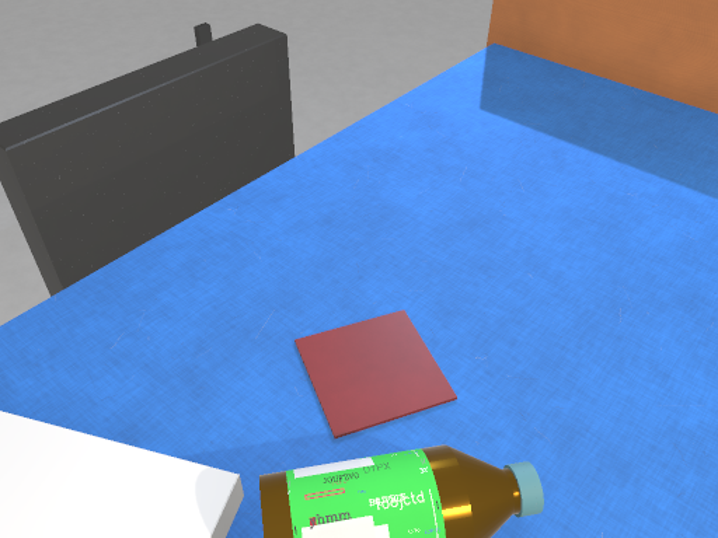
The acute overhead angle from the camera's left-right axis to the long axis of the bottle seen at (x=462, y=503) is 11°.
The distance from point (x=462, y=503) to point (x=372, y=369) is 156mm.
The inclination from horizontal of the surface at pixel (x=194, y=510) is 0°.
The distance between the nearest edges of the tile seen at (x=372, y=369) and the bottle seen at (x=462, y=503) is 48mm.
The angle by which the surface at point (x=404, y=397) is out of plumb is 90°.
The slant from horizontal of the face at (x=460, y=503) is 29°.
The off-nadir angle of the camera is 48°.
